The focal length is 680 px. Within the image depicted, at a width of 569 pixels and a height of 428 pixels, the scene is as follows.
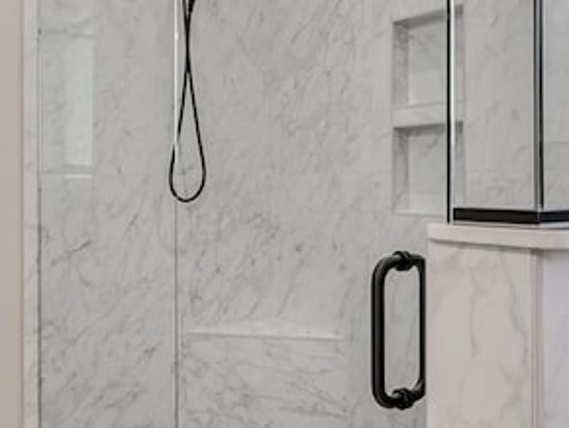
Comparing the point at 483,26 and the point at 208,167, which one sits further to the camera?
the point at 208,167

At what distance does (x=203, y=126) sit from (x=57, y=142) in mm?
552

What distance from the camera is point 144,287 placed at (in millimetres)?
1902

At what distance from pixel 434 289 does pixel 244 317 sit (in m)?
1.10

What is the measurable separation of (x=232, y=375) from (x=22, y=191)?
868 millimetres

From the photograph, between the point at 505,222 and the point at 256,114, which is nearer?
the point at 505,222

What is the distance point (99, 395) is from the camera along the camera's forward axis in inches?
78.8

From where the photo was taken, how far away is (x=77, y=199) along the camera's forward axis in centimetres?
201

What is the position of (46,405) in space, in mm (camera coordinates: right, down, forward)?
(-766, 611, 2129)

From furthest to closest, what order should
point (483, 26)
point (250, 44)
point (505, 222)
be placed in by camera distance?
point (250, 44), point (483, 26), point (505, 222)

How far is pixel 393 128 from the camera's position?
202 cm

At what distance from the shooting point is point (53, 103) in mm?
2060

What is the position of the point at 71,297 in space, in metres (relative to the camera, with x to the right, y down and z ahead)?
(-0.66, 0.26, 2.04)

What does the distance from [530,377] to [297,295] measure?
48.5 inches

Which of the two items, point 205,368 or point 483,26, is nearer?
point 483,26

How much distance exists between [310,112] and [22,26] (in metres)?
0.96

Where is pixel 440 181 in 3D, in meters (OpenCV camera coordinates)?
(0.42, -0.09, 1.95)

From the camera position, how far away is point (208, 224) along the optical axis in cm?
186

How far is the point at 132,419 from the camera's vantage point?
1.94 meters

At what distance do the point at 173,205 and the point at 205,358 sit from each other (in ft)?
1.46

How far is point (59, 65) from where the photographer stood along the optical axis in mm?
2032

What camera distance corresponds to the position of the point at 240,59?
183cm

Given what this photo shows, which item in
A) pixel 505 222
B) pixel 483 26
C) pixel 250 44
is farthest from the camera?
pixel 250 44
